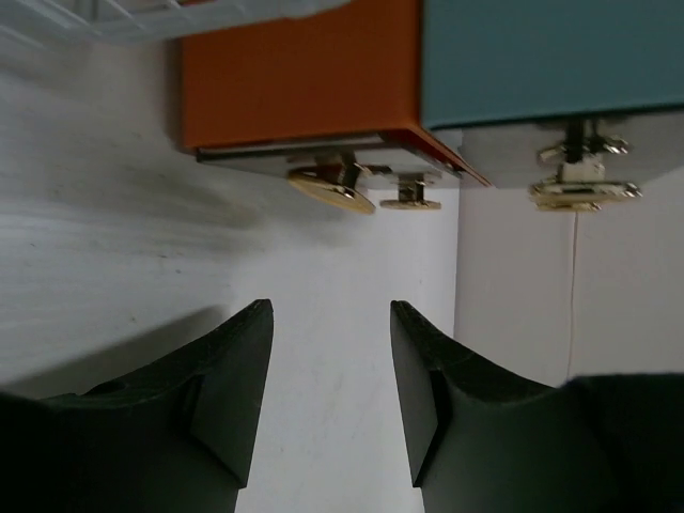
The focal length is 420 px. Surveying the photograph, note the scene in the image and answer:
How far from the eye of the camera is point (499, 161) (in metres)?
0.135

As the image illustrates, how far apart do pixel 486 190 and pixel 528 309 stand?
6.36 inches

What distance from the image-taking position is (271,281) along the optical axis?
18.2cm

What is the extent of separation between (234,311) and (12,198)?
0.271ft

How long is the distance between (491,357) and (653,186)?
0.908 feet

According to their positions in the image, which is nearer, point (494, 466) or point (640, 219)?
point (494, 466)

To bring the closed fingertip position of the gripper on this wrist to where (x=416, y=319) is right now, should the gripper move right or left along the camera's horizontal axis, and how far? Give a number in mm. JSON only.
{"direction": "right", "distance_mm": 26}

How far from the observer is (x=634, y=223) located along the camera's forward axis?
48.1cm

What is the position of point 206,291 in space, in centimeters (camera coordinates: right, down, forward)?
(-4.9, 1.0, 14.7)

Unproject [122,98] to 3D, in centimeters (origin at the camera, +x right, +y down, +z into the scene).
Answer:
(-6.2, -4.5, 11.5)

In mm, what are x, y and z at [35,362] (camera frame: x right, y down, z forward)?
(-73, 24, 97)

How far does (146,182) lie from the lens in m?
0.123

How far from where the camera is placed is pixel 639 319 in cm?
48.0

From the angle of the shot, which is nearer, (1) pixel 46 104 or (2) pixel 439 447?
(2) pixel 439 447

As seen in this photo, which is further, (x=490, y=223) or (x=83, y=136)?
(x=490, y=223)

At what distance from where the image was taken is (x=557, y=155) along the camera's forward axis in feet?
0.373

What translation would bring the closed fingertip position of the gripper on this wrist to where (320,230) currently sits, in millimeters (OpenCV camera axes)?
(-7, -33, 71)

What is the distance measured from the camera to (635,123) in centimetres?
8.3

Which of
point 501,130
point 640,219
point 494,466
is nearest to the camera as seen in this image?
point 494,466

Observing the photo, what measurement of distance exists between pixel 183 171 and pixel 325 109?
59 millimetres

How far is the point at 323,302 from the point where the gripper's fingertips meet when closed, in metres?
0.076

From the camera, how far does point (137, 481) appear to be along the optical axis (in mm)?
60

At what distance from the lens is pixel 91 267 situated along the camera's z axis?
0.109m

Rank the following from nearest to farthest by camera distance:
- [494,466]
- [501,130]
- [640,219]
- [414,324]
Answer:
[494,466], [501,130], [414,324], [640,219]

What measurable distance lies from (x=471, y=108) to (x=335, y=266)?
15.7 centimetres

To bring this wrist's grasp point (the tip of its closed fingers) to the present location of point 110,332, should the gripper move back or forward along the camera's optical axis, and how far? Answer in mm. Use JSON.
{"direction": "back", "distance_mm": 35}

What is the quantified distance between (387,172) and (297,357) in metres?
0.099
